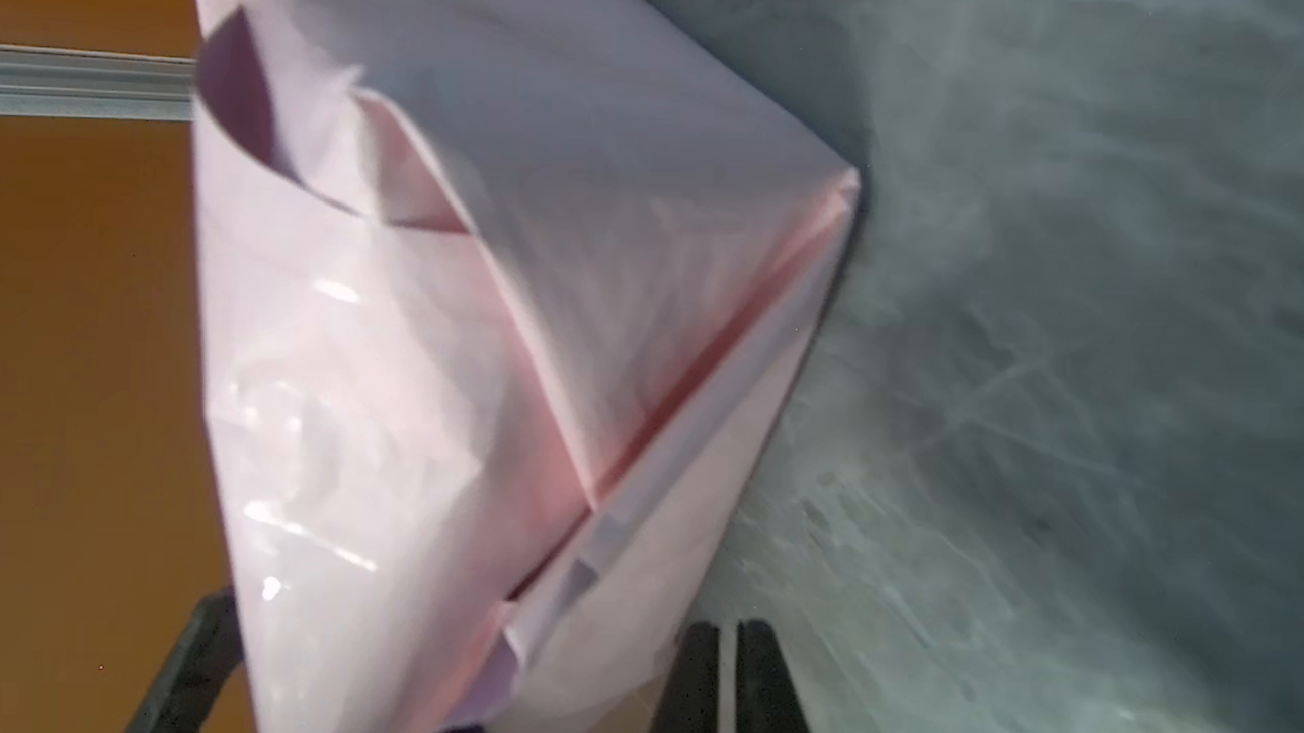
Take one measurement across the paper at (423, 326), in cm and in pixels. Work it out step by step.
Real size ≈ 8.7 cm
Edge pixels: (203, 337), (820, 308)
Size in pixels = √((820 - 203)² + (337 - 308)²) = 618 px
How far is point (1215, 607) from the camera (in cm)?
8.0
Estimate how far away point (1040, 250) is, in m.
0.093
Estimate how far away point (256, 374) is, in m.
0.082
